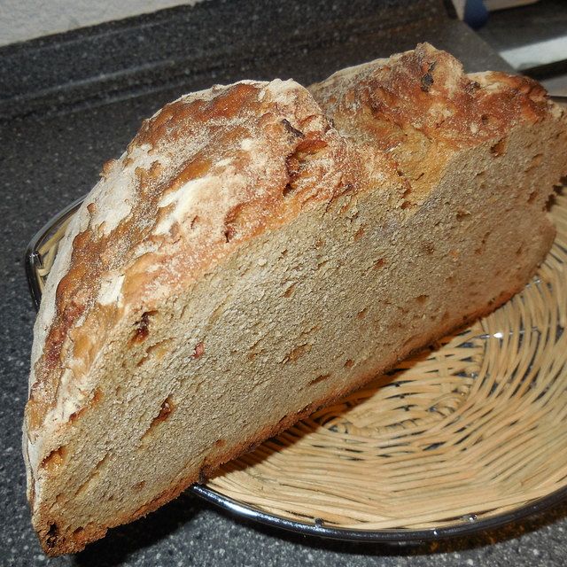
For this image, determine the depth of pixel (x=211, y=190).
0.254 metres
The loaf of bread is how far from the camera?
0.266 metres
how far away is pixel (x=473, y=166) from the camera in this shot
0.308 metres
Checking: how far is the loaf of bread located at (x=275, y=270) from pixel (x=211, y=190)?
0.037 metres
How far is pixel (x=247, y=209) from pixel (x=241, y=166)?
0.016 metres
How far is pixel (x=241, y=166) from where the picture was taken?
0.258 metres
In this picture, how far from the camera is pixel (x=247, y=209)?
0.254 metres
